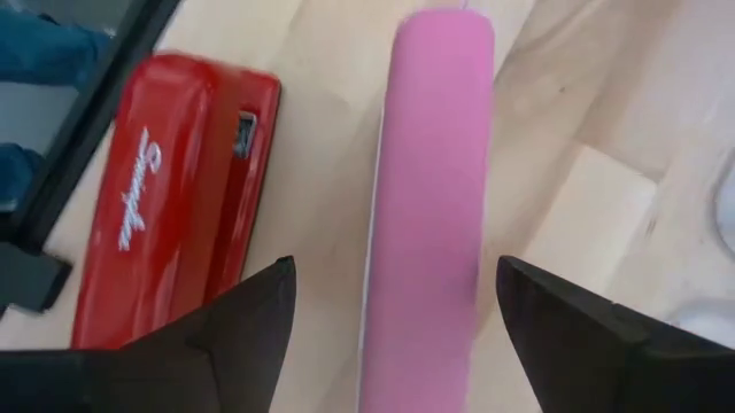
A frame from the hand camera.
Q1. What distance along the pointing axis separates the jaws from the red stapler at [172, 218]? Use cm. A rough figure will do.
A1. In the pointing direction, the distance still to close between the jaws and the red stapler at [172, 218] is 1cm.

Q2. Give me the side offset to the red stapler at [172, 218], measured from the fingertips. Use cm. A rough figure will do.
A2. The side offset from the fingertips to the red stapler at [172, 218] works out to 7cm left.

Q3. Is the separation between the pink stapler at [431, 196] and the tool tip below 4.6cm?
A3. yes

